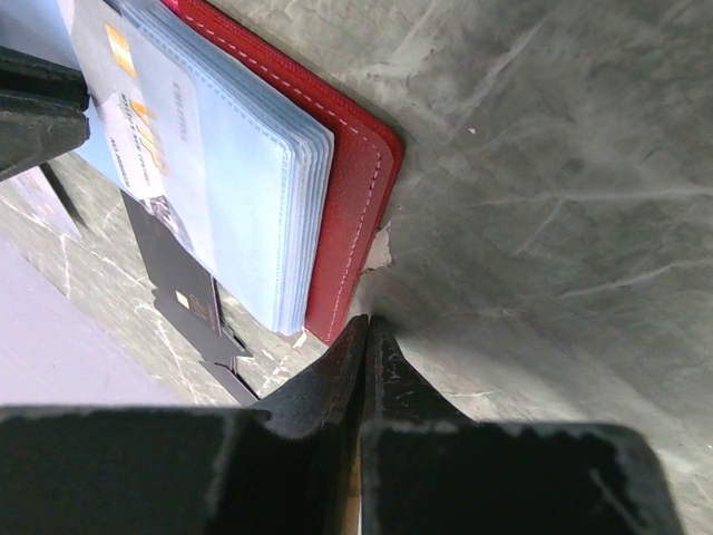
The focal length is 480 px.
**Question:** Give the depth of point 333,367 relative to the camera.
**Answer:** Around 9.9 centimetres.

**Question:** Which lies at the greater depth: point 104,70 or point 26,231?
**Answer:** Point 26,231, by depth.

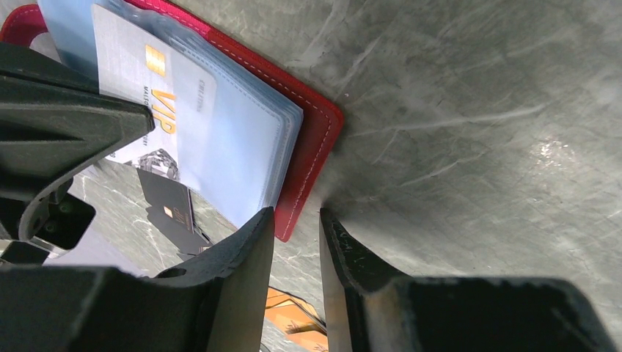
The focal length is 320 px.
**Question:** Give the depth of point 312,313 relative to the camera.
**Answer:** Around 24.5 centimetres.

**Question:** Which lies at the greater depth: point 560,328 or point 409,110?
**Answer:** Point 409,110, by depth.

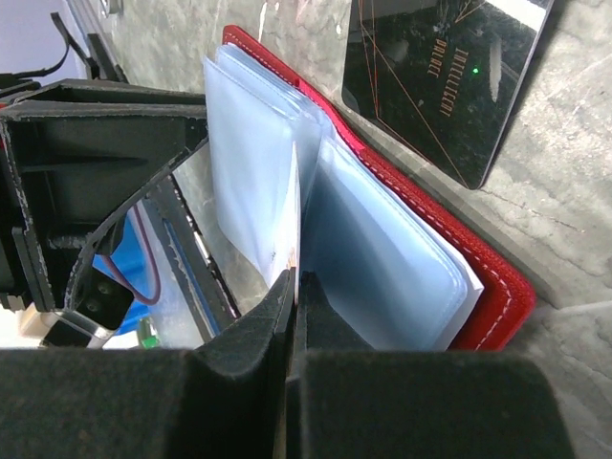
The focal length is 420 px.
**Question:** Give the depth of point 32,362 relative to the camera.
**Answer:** Around 3.3 centimetres.

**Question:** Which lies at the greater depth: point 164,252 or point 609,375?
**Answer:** Point 164,252, by depth.

